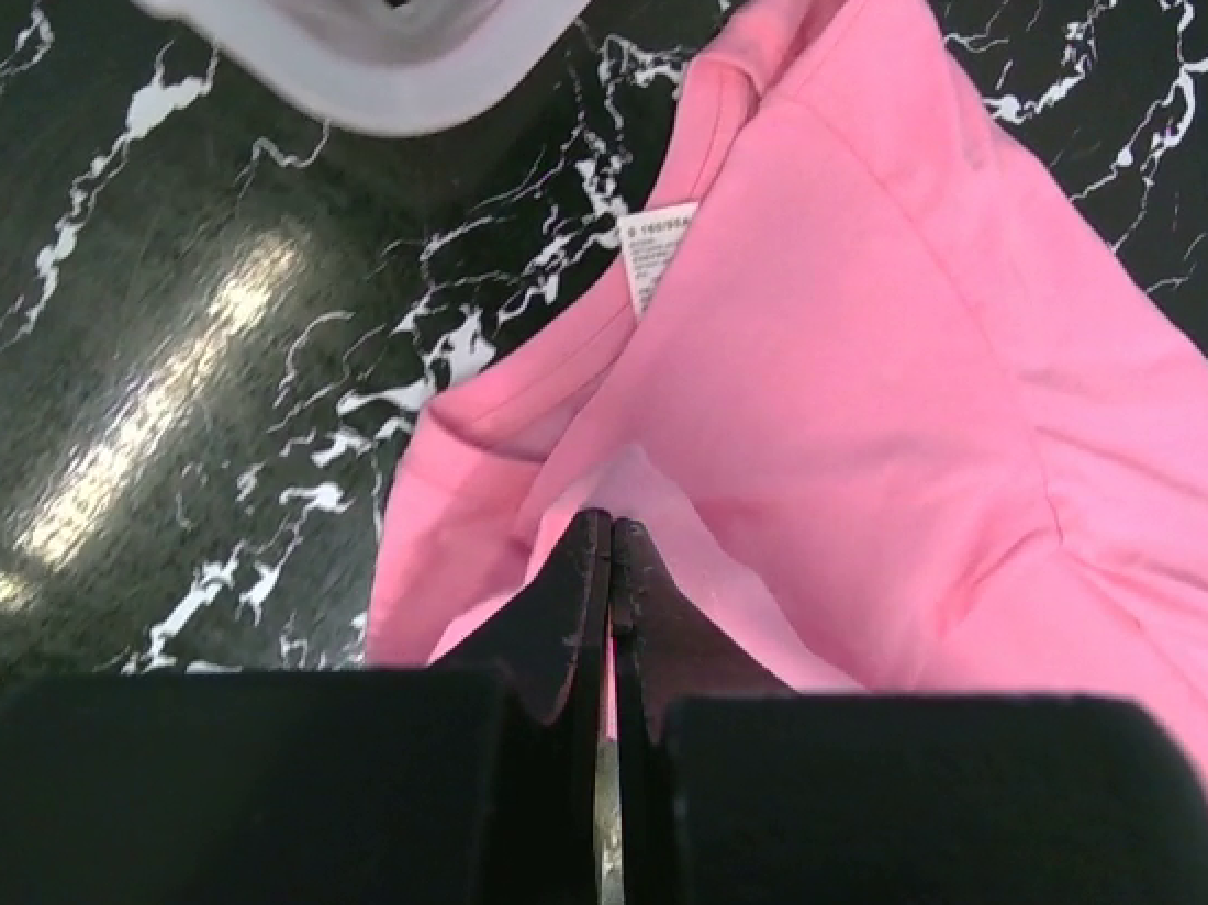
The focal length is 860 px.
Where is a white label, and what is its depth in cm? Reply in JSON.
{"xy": [653, 233], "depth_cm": 30.0}
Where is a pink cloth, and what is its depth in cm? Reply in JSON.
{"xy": [916, 447], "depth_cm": 33.5}
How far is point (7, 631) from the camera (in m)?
0.286
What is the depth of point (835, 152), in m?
0.302
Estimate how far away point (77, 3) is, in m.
0.259
